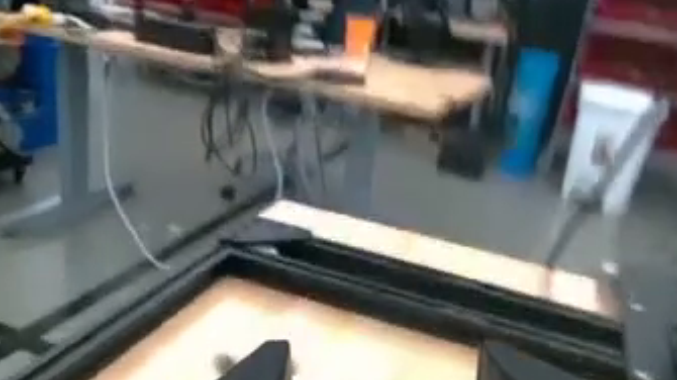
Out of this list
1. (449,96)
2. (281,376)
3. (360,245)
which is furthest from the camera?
(449,96)

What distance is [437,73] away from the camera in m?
2.081

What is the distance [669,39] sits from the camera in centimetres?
369.0

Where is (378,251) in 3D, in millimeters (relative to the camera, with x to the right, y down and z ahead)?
(35, 55, 573)

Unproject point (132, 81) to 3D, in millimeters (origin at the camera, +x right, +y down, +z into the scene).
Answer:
(-1454, -751, 4681)

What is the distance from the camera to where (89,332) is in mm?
379

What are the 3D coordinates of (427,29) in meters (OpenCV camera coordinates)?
(0.305, -0.546, 2.325)

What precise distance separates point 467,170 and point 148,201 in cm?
143.0

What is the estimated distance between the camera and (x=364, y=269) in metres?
0.526

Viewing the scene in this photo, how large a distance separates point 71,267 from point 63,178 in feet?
1.901

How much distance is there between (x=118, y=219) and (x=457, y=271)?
223.9 centimetres

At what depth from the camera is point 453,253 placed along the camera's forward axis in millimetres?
599

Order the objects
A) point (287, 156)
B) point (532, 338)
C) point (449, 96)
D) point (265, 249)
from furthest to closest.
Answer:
1. point (287, 156)
2. point (449, 96)
3. point (265, 249)
4. point (532, 338)

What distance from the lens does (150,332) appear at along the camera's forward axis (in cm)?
42.1

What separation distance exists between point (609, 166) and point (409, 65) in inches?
71.63

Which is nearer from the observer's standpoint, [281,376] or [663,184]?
[281,376]

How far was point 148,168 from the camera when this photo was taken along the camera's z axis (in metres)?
3.111

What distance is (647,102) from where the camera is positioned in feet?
11.130

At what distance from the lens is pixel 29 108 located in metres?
2.931

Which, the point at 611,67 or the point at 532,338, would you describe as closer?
the point at 532,338

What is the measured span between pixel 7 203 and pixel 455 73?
70.89 inches

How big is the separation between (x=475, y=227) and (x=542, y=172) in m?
1.129

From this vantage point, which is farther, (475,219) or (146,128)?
(146,128)
